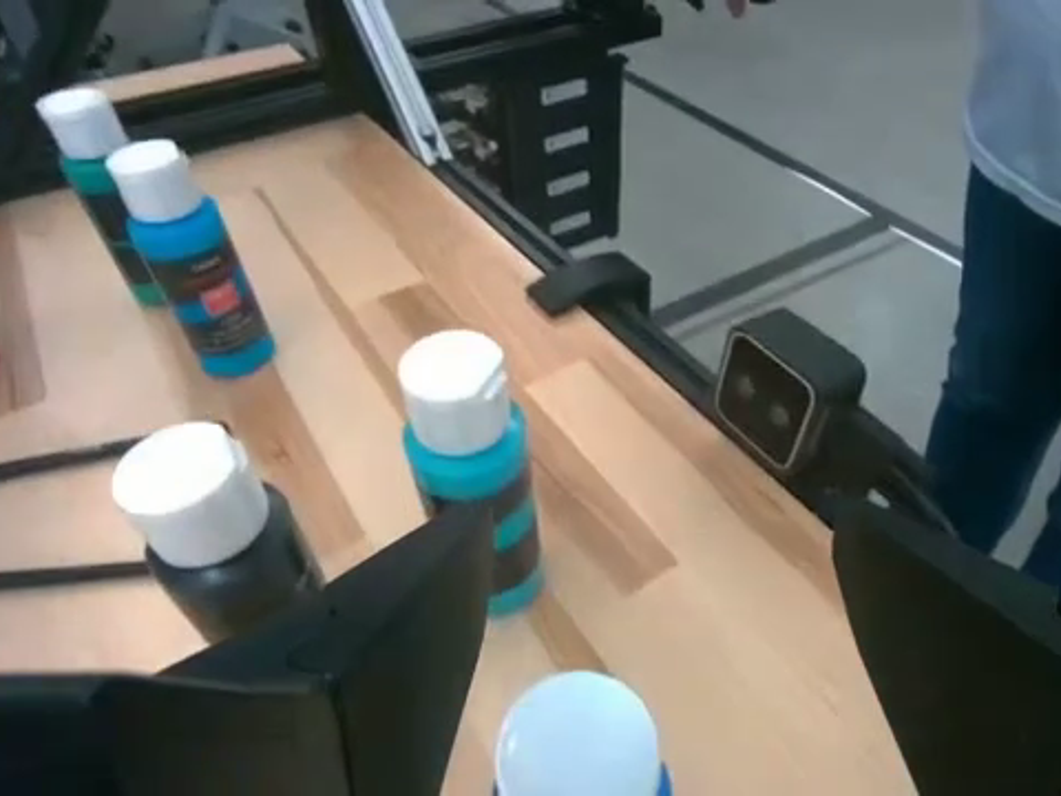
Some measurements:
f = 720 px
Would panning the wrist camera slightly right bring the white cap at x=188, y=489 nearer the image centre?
no
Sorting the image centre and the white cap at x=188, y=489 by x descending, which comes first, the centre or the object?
the centre
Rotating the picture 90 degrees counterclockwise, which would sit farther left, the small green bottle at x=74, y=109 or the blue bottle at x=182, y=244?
the small green bottle
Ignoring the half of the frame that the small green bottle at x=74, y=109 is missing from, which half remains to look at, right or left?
left
